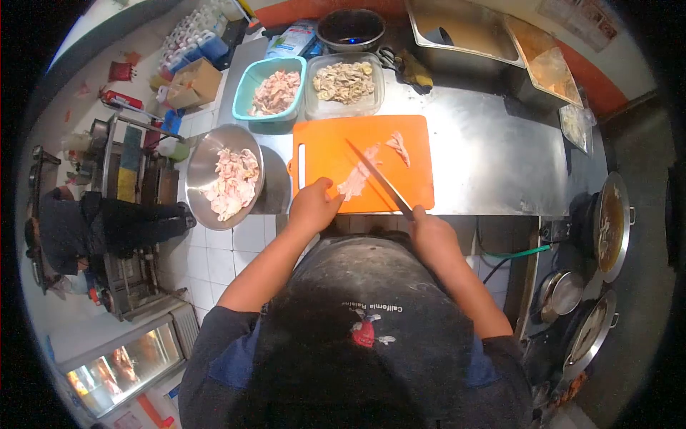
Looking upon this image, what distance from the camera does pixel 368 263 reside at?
1.147 feet

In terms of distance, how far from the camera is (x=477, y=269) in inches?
49.06

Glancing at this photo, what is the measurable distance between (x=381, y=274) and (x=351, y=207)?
0.768 feet

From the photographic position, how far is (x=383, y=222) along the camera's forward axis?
1.325 meters

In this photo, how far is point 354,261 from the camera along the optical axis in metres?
0.356

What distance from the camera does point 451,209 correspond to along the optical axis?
1.634 ft

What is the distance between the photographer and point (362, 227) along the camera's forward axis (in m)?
1.348

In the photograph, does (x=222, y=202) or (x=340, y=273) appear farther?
(x=222, y=202)

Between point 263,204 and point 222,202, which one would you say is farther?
point 263,204

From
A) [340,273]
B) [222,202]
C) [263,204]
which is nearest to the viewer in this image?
[340,273]

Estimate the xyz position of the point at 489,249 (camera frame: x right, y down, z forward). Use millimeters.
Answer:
(936, 225, 1242)

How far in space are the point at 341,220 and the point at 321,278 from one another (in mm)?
1020

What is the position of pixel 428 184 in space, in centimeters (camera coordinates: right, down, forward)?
(19.2, -7.6, 50.5)

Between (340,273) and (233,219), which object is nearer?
(340,273)

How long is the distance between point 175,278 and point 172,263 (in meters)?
0.140

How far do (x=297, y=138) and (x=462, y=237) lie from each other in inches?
45.43

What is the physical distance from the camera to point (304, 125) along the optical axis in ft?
1.766

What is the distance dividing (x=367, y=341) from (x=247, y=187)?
19.67 inches

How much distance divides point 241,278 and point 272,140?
39.7 cm

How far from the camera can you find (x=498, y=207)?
482 millimetres

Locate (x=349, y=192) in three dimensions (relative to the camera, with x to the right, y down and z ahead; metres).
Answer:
(0.000, -0.057, 0.524)

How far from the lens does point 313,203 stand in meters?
0.438

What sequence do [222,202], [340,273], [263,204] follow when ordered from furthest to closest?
[263,204] > [222,202] > [340,273]
